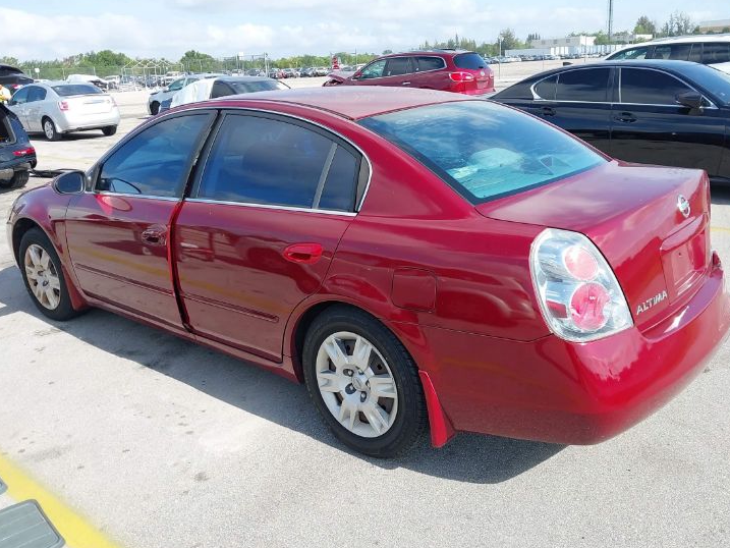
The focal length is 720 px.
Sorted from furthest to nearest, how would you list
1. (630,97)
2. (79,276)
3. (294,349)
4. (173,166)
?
(630,97) > (79,276) > (173,166) > (294,349)

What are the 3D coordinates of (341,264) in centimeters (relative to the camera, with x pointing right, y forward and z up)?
(-10, 299, 4)

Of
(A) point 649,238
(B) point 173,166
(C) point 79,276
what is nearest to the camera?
(A) point 649,238

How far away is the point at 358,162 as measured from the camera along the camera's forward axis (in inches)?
124

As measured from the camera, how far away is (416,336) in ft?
9.14

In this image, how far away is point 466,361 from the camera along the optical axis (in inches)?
106

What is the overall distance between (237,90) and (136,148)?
12065 millimetres

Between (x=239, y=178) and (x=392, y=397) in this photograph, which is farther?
(x=239, y=178)

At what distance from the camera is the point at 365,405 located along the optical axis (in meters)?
3.13

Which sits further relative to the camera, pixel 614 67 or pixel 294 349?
pixel 614 67

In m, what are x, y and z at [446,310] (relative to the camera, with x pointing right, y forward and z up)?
(0.30, 2.68, -0.13)

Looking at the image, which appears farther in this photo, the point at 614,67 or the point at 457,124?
the point at 614,67

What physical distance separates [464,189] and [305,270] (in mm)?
769

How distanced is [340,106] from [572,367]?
1.75 metres

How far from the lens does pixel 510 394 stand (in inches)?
104

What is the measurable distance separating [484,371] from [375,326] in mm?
501

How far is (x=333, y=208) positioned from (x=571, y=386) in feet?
4.19

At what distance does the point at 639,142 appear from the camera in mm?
7760

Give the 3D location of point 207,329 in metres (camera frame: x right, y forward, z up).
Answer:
(-0.83, 3.83, -0.29)

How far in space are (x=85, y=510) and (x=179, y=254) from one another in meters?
1.35

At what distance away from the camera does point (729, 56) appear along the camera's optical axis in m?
12.8

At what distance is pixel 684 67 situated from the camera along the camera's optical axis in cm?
774

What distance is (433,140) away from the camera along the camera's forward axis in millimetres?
3263
